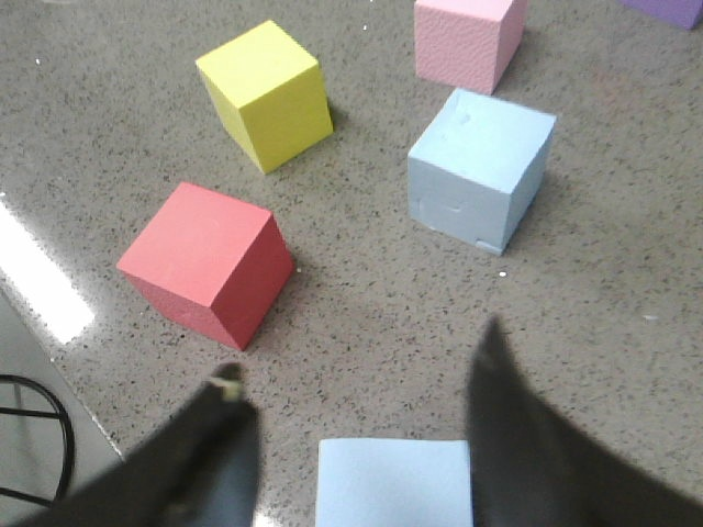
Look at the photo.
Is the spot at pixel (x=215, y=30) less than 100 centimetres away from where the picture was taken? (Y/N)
Y
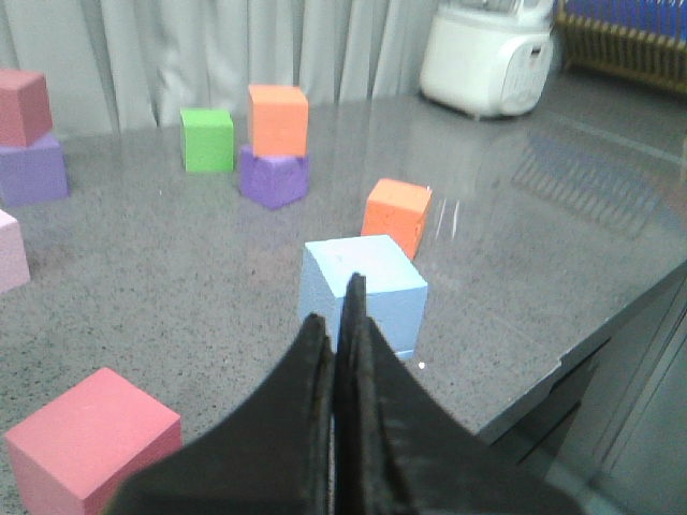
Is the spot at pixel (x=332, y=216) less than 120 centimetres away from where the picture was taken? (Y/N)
Y
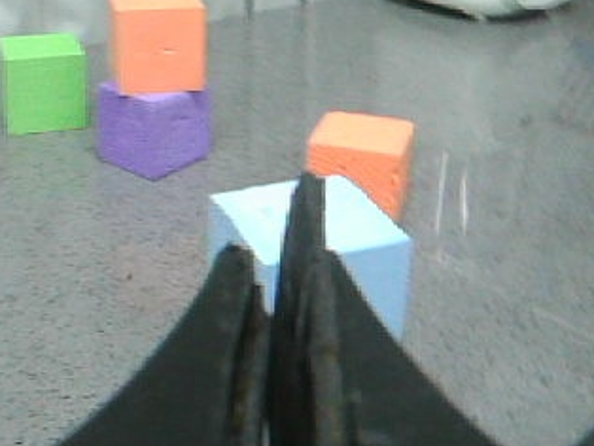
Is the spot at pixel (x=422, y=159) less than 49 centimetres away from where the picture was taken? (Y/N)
N
